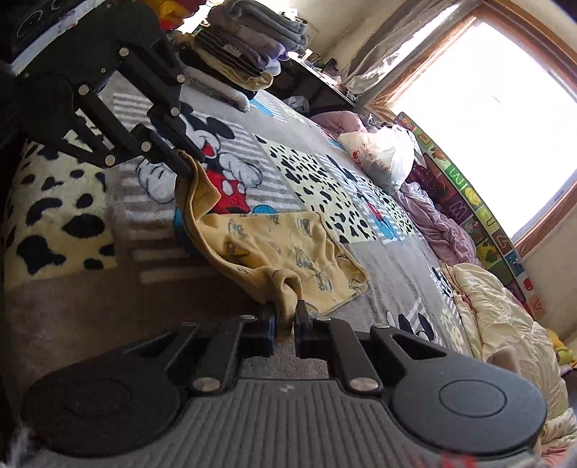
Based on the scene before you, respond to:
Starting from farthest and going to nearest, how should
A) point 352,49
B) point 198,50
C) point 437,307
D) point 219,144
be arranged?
point 352,49 → point 437,307 → point 198,50 → point 219,144

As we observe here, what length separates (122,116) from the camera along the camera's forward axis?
11.39 inches

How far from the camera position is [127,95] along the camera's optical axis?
1.071 ft

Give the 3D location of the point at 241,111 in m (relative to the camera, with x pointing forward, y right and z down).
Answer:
(0.602, -0.109, -0.328)

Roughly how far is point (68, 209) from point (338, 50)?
8.097 feet

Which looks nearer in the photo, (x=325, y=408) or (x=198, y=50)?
(x=325, y=408)

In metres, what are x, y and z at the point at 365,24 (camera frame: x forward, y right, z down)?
(1.675, 0.695, -1.908)

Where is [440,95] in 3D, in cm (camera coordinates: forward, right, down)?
(149.2, 113.0, -107.6)

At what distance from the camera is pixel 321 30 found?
1.71 meters

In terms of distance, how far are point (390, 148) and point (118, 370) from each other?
1225 millimetres

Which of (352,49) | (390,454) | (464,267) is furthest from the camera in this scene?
(352,49)

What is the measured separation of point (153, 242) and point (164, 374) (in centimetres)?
18.9

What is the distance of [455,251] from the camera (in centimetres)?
115.8

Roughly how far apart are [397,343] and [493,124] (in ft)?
6.65

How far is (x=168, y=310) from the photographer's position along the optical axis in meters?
0.19

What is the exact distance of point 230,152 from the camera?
1.374ft

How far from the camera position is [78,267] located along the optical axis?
0.526 feet

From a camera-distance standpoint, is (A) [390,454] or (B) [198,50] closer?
(A) [390,454]

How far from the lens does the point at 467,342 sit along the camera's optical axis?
2.163ft

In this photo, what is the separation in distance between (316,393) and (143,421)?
0.04 m

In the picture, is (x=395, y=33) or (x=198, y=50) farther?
(x=395, y=33)

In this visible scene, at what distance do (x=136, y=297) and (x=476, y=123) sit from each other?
2.05 m

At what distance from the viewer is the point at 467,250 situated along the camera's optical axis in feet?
3.81
